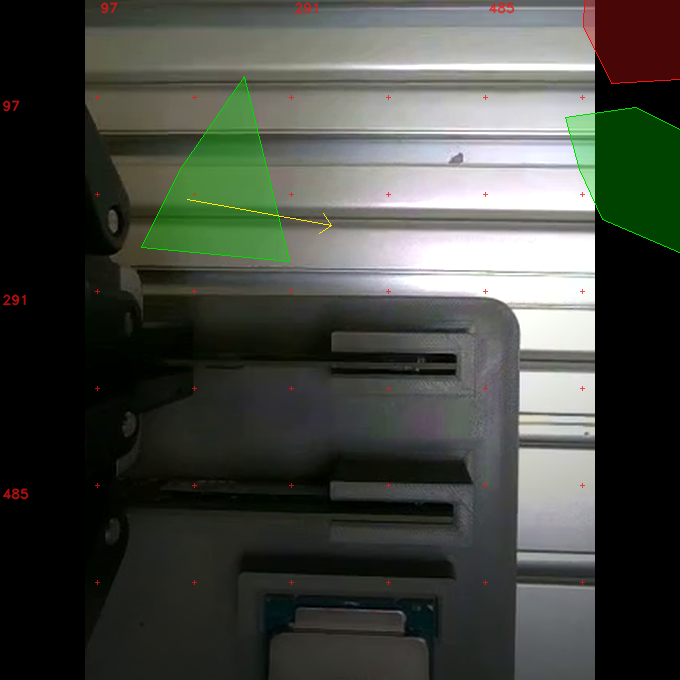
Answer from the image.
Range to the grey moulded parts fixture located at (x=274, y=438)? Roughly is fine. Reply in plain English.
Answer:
Roughly 17 cm from the viewpoint.
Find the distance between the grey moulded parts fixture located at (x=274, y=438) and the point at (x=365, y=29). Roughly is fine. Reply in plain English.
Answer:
About 12 cm.
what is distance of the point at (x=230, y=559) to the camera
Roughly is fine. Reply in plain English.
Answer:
Looks like 18 cm.
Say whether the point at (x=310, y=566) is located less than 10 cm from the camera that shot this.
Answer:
No
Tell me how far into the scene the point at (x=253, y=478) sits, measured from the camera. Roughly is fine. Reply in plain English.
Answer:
It's about 18 cm away.
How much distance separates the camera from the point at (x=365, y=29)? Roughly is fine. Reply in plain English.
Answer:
Somewhere near 17 cm.
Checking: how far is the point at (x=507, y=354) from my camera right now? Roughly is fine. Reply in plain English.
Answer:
About 17 cm from the camera.
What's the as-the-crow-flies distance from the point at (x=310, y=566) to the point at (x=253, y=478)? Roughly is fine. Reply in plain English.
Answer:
Estimated: 3 cm.
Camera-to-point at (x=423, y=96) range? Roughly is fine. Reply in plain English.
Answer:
It's roughly 18 cm from the lens.
